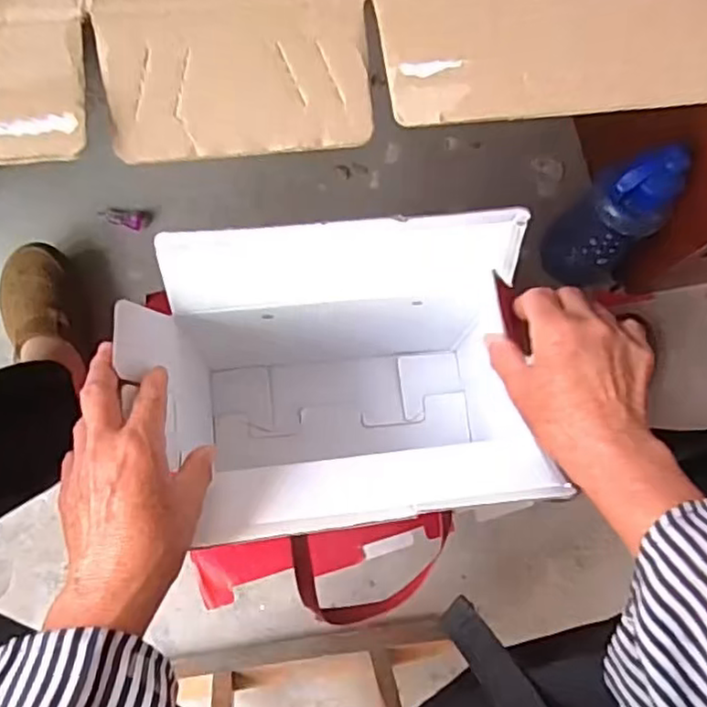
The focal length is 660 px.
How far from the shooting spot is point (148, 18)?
1.097 feet

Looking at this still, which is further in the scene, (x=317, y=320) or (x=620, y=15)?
(x=317, y=320)

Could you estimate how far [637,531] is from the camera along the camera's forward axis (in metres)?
0.336

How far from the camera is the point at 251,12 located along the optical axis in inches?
13.43

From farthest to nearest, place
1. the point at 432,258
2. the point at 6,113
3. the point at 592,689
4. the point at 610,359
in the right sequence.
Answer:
1. the point at 432,258
2. the point at 610,359
3. the point at 592,689
4. the point at 6,113

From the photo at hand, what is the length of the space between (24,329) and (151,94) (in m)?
0.429

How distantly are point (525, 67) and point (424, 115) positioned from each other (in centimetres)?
6.0

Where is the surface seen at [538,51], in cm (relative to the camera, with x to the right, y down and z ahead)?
(9.6, -15.7, 34.9)

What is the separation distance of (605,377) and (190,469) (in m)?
0.258

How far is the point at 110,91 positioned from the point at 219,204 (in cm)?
50.4

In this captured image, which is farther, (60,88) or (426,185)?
(426,185)

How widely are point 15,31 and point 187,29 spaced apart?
0.270ft

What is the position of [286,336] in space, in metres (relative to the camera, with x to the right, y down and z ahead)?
(-0.068, -0.017, 0.669)

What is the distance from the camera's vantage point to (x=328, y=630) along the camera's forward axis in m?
0.675

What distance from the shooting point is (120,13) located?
332 mm

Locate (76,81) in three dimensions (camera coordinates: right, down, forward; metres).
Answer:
(-0.136, -0.133, 0.324)

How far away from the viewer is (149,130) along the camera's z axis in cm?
34.2

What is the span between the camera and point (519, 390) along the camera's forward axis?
1.355ft

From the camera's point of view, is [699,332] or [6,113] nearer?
[6,113]

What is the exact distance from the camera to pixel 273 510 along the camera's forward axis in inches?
16.64

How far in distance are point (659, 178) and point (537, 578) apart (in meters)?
0.438

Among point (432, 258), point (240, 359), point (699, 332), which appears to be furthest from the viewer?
point (699, 332)

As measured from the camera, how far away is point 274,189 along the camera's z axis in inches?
33.40
